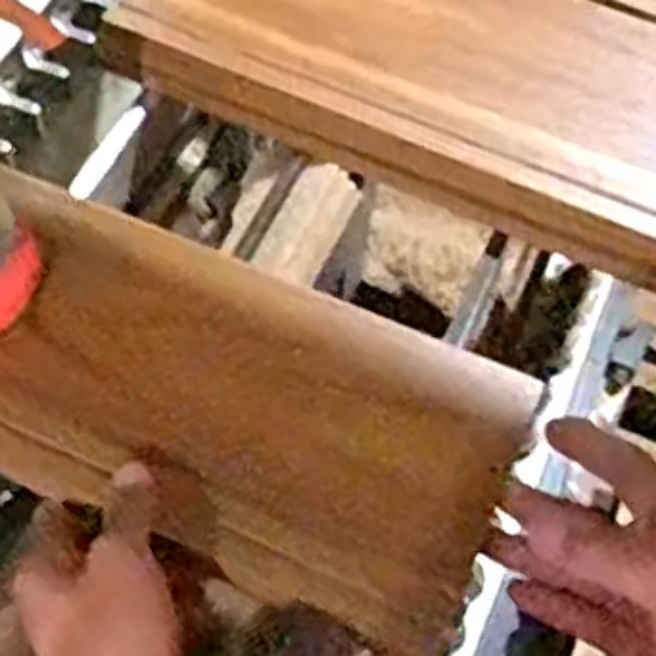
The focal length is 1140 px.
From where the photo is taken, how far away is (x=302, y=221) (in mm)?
1181

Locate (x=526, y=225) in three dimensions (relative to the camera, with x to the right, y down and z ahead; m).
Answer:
(0.107, -0.056, 0.623)

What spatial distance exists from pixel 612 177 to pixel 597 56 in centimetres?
8.3

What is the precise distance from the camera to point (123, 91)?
68.1cm

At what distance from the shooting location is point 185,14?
2.135ft

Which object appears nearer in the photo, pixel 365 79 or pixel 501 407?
pixel 501 407

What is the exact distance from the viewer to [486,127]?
62.3cm

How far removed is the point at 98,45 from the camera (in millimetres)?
674

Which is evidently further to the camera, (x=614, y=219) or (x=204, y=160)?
(x=204, y=160)

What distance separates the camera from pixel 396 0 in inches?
26.49

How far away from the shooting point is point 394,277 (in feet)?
5.037

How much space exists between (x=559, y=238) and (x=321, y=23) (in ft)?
0.603

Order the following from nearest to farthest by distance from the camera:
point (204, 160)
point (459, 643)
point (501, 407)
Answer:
1. point (501, 407)
2. point (459, 643)
3. point (204, 160)

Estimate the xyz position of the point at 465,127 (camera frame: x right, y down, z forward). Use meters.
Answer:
(0.074, -0.109, 0.622)

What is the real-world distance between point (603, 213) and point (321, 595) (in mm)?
245

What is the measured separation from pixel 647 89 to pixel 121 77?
0.991ft

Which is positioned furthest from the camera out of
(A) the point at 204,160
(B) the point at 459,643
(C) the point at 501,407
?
(A) the point at 204,160

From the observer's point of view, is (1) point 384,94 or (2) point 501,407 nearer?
(2) point 501,407

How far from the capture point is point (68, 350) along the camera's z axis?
568mm

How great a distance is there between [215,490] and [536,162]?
24.1cm

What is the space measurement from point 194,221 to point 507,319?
0.772 feet

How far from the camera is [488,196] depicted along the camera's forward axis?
62.1 cm

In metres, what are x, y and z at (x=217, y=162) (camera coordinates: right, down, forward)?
(-0.082, -0.123, 0.838)
